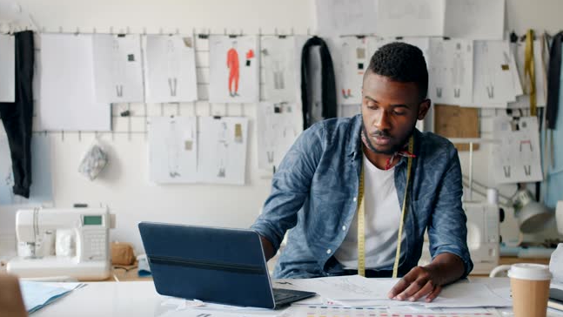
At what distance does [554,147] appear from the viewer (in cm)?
378

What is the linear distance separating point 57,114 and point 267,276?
95.9 inches

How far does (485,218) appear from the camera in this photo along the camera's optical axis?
3.05m

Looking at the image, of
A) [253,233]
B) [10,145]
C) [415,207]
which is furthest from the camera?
[10,145]

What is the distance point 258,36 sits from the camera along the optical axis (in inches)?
141

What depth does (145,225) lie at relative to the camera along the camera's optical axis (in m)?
1.45

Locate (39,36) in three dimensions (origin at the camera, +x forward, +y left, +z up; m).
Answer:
(3.45, 1.28, 0.64)

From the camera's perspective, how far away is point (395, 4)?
3.67 m

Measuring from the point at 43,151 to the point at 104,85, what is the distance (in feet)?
1.57

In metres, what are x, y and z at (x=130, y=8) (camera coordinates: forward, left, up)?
(3.52, 0.81, 0.80)

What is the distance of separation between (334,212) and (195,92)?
1793mm

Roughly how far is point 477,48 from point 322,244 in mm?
2232

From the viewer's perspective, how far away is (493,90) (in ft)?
12.3

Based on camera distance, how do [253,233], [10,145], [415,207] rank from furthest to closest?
1. [10,145]
2. [415,207]
3. [253,233]

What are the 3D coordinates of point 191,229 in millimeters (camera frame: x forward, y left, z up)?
(1403, 192, -152)

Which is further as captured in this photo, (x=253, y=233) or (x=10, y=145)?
(x=10, y=145)

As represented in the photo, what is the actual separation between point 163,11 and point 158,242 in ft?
7.65

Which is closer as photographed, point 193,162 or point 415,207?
point 415,207

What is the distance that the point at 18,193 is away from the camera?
11.1 ft

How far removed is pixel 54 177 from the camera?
347cm

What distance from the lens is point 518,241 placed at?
351 centimetres

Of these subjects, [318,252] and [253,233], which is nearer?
[253,233]

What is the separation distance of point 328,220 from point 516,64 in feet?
7.48
